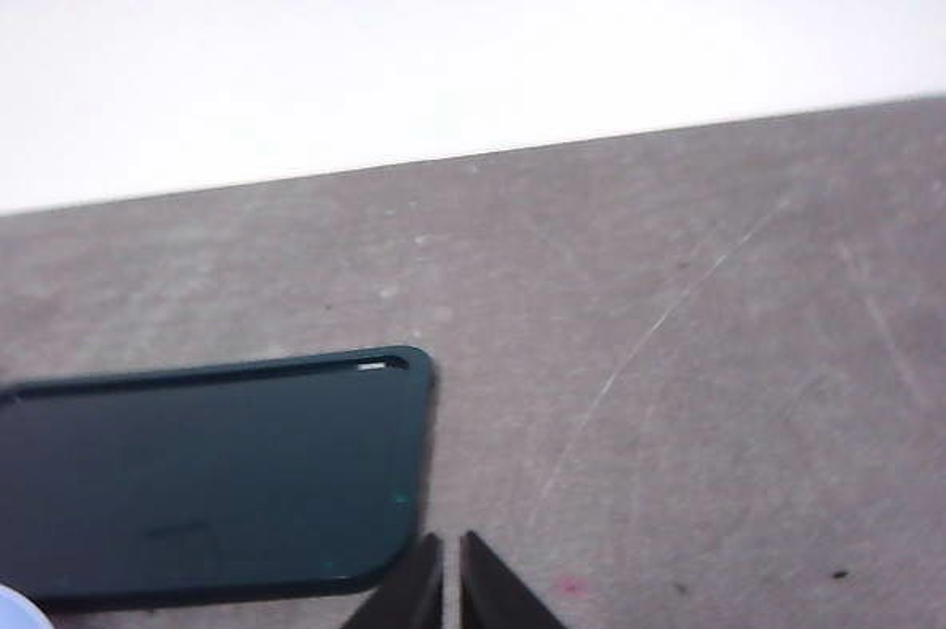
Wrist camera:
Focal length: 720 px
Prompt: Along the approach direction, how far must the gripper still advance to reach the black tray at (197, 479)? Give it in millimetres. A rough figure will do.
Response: I'd say 192 mm.

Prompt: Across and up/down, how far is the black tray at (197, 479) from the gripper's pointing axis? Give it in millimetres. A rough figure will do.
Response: Move the gripper 116 mm left and 92 mm down.

